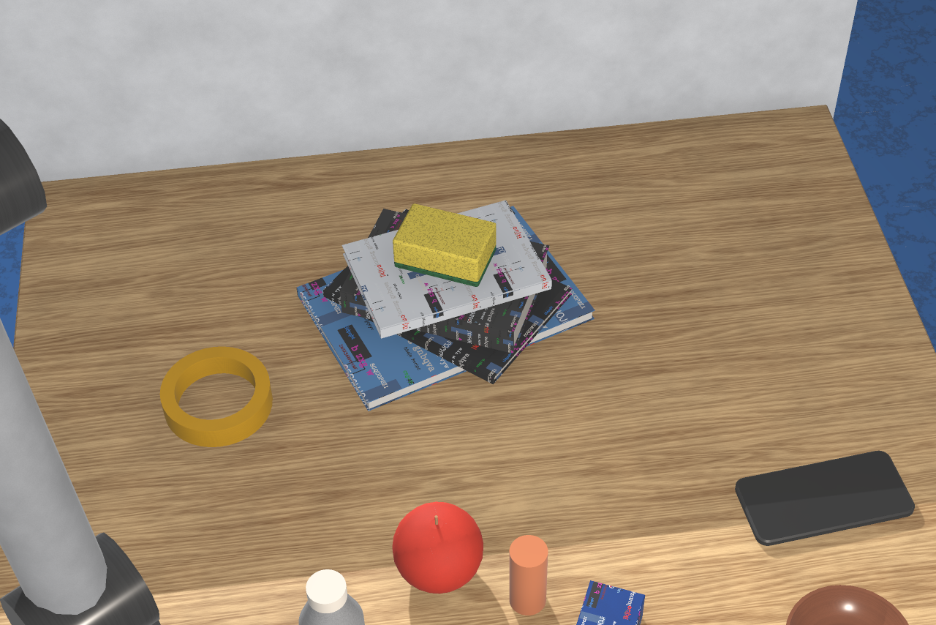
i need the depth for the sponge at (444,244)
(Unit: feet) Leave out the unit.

4.8

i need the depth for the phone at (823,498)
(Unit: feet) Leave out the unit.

4.5

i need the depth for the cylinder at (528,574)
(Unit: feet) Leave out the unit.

4.1

